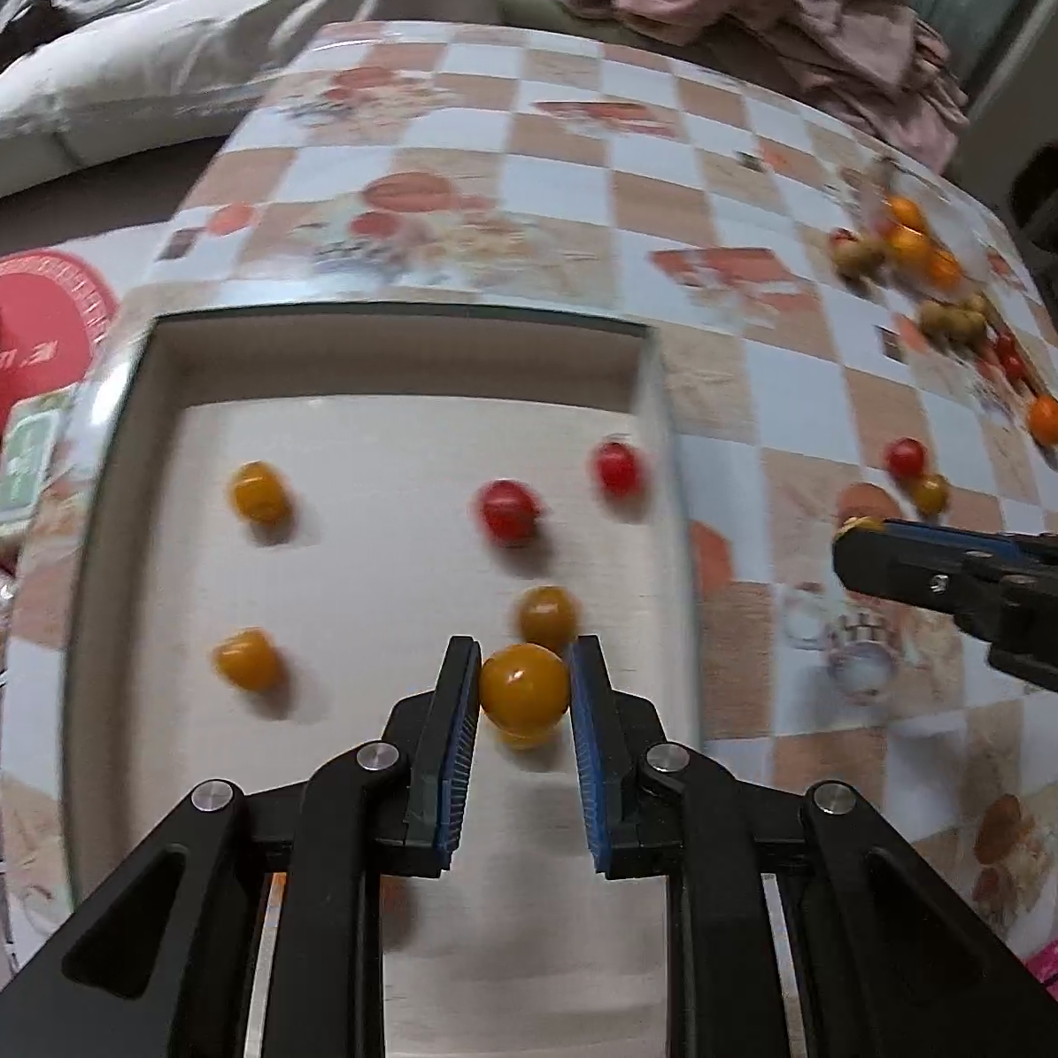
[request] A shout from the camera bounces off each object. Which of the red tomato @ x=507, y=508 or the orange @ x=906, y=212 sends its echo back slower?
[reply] The orange
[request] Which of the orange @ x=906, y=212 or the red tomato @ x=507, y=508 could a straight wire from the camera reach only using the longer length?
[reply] The orange
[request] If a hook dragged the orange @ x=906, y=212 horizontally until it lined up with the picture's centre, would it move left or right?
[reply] Left
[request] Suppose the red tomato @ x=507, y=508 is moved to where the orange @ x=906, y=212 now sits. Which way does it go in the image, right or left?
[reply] Right
